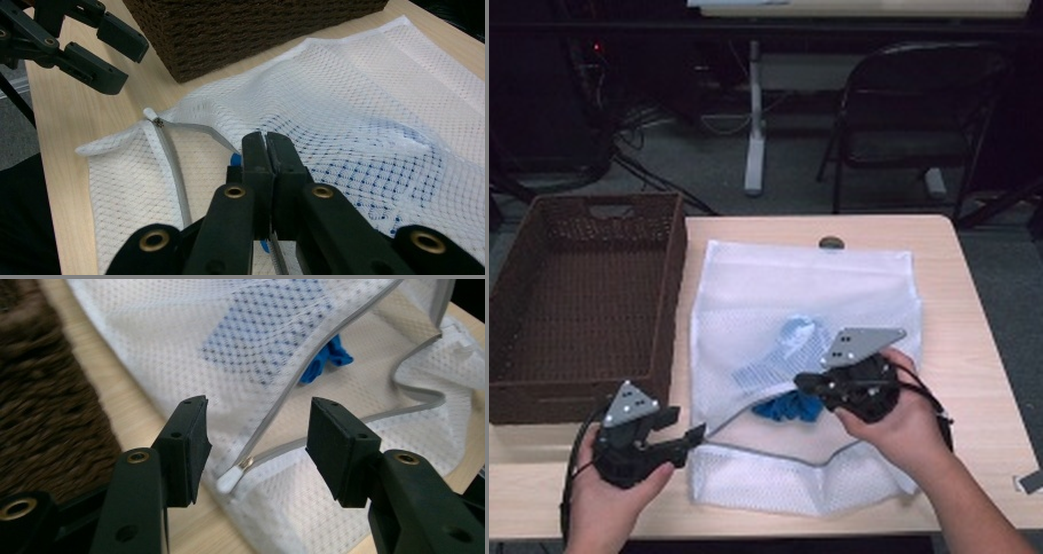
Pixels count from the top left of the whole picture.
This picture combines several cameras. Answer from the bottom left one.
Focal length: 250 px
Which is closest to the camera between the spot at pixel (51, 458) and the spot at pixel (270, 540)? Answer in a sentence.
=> Of the spot at pixel (270, 540) and the spot at pixel (51, 458), the one nearer the lens is the spot at pixel (51, 458).
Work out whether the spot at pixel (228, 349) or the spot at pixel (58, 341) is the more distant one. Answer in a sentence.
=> Of the spot at pixel (228, 349) and the spot at pixel (58, 341), the one with the larger depth is the spot at pixel (228, 349).
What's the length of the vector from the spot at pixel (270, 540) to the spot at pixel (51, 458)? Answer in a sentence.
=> The Euclidean distance from the spot at pixel (270, 540) to the spot at pixel (51, 458) measures 0.121 m.
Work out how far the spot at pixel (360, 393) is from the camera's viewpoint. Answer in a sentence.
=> The camera depth at the spot at pixel (360, 393) is 0.247 m.
